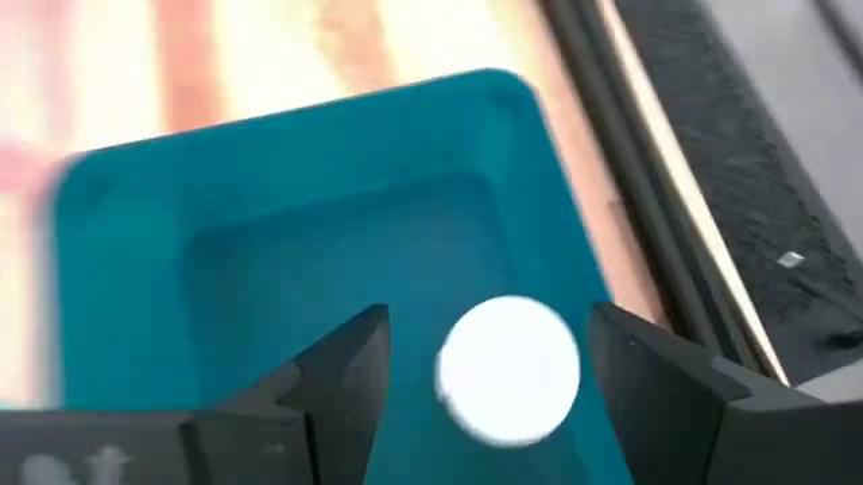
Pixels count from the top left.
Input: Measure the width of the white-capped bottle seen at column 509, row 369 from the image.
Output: Best guess: 4.5 cm.
